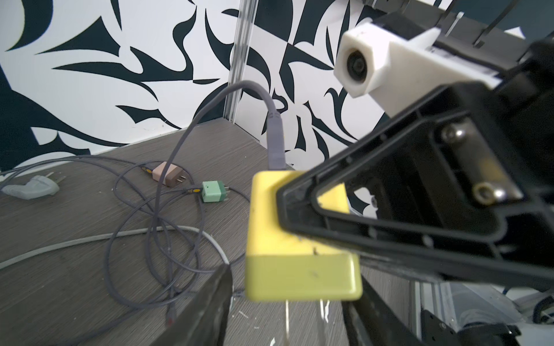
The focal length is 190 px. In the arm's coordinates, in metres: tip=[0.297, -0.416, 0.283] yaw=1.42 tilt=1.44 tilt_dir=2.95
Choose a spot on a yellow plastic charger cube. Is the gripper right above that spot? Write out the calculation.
Yellow plastic charger cube: at (299, 269)
Where the gripper would land: (282, 275)
Error right in the image: about -0.004 m
Error up in the image: about -0.014 m, ignoring height (the point only appears above the landing spot because of the viewpoint)
Image right, in the arm's axes = (cos(yaw), sin(yaw)) = (cos(1.42), sin(1.42)) = (0.150, 0.989)
Image up, in the arm's axes = (-sin(yaw), cos(yaw)) = (-0.989, 0.150)
Move = error right * image right + error up * image up = -0.004 * (0.150, 0.989) + (-0.014) * (-0.989, 0.150) = (0.013, -0.006) m
Target = tip + move = (0.297, -0.416) + (0.013, -0.006) = (0.310, -0.422) m
Distance to move = sqrt(0.013^2 + (-0.006)^2) = 0.014 m
Lined up (within 0.02 m)? 0.014 < 0.02, so yes
